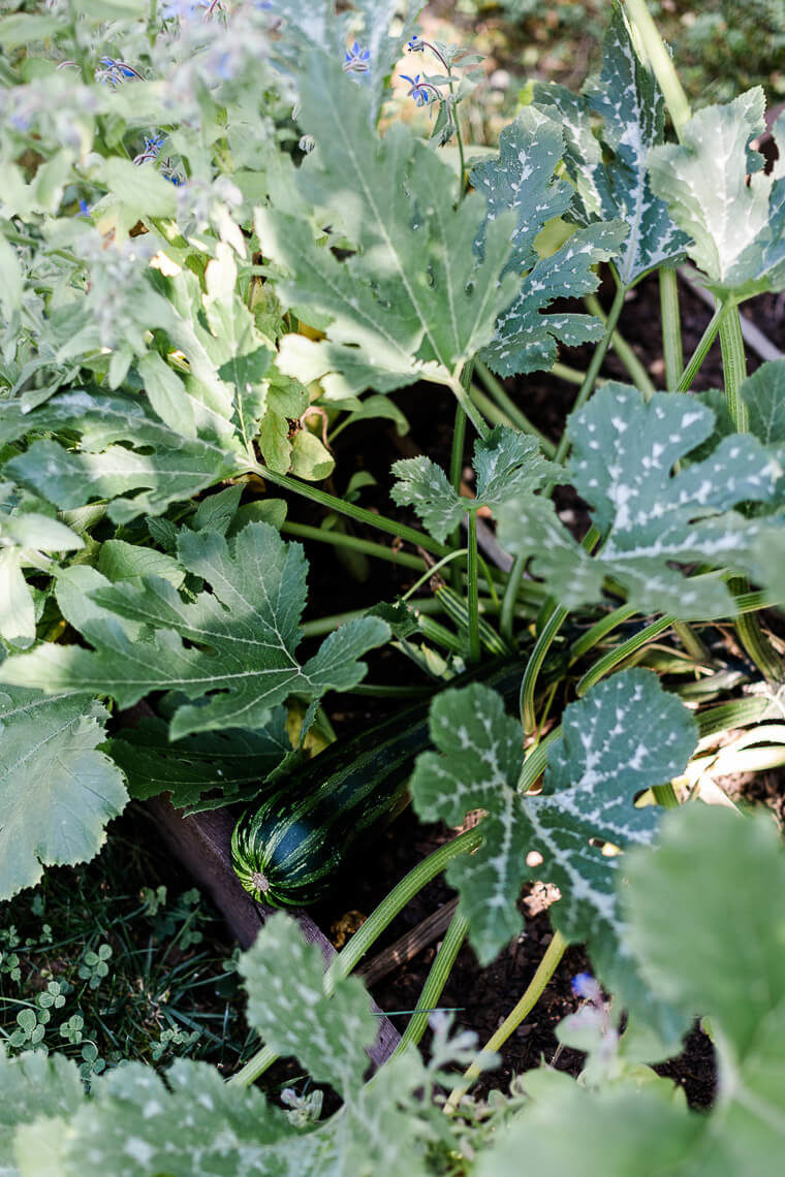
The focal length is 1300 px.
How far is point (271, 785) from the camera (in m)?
0.990
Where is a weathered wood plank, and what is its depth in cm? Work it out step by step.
Position in the image: (228, 891)
Opposite edges: (151, 799), (394, 1049)
Apparent size = sqrt((394 - 151)^2 + (1049 - 799)^2) = 349 px
Actual size: about 27.6 cm
Distance from the camera = focal length * actual size / apparent size = 1300 * 27.6 / 349 = 102.8 cm
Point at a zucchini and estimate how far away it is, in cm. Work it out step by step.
Position in the image: (338, 805)
Opposite edges: (244, 885), (516, 659)
Apparent size = sqrt((516 - 244)^2 + (885 - 659)^2) = 354 px
Actual size: about 26.2 cm
Distance from the camera = focal length * actual size / apparent size = 1300 * 26.2 / 354 = 96.2 cm
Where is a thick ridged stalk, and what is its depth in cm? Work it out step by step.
Position in the image: (512, 1017)
Opposite edges: (446, 1114), (566, 942)
Apparent size = sqrt((566 - 446)^2 + (1114 - 942)^2) = 210 px
Actual size: about 15.0 cm
Distance from the camera = focal length * actual size / apparent size = 1300 * 15.0 / 210 = 92.9 cm
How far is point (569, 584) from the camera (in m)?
0.745
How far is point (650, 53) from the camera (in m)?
1.029
